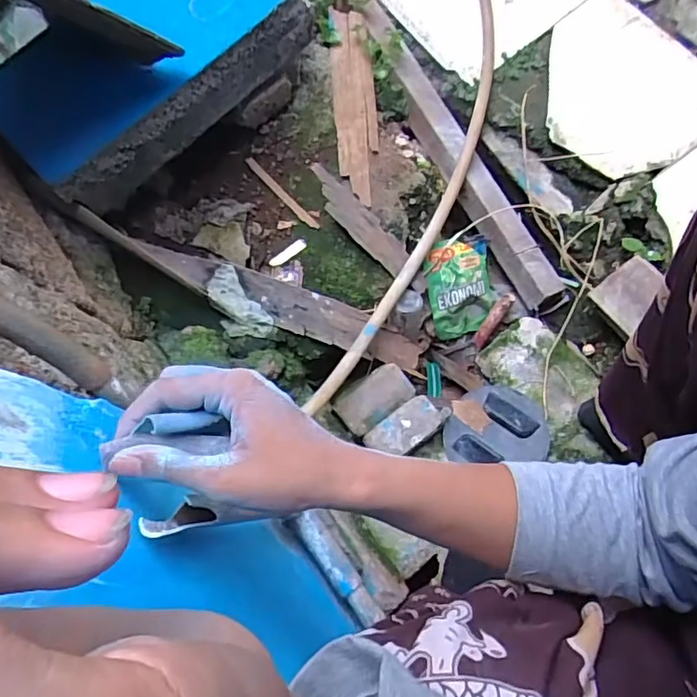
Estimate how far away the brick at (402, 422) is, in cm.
74.2
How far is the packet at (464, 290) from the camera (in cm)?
84.6
